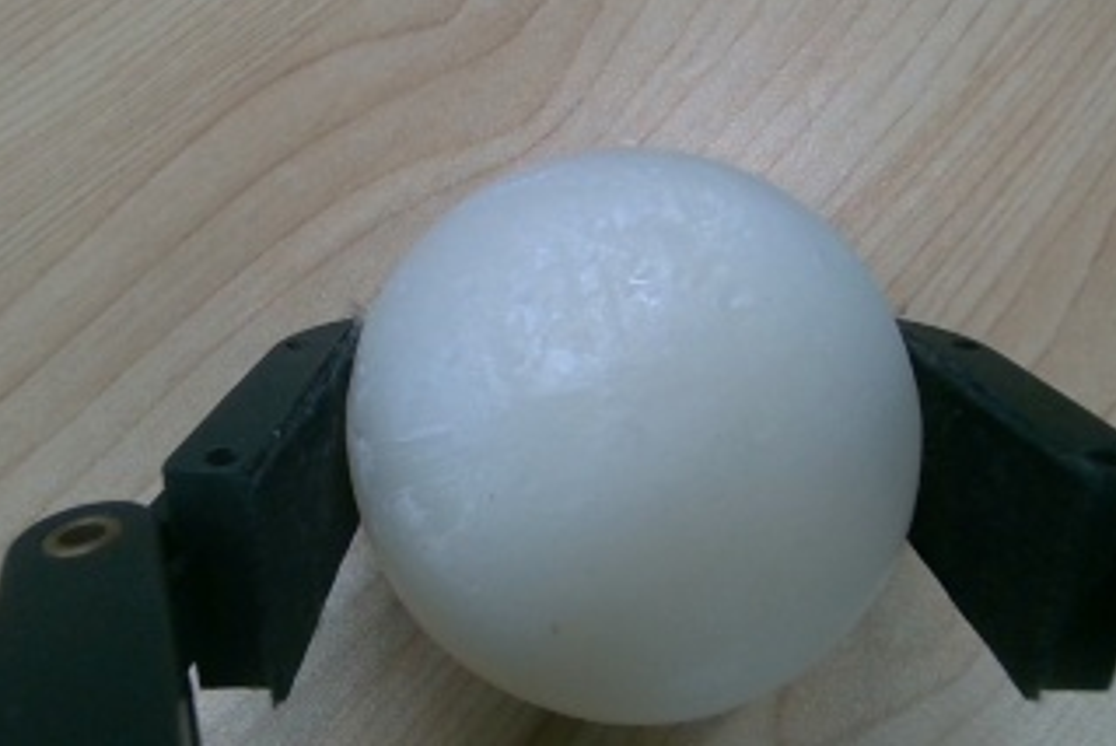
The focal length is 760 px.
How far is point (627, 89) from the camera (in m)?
0.131
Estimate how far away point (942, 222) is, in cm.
12.4
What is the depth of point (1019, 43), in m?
0.132
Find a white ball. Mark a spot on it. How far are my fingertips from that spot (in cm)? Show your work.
Where the fingertips would meet: pixel (603, 376), depth ≈ 11.4 cm
White ball: pixel (634, 404), depth ≈ 7.0 cm
Forward = object depth - fingertip depth = 7.0 - 11.4 = -4.4 cm
Right of the fingertips ≈ -0.1 cm
Down from the fingertips ≈ 0.0 cm
Straight-line distance = sqrt(forward^2 + right^2 + down^2) = sqrt((-4.4)^2 + (-0.1)^2 + 0.0^2) = 4.4 cm
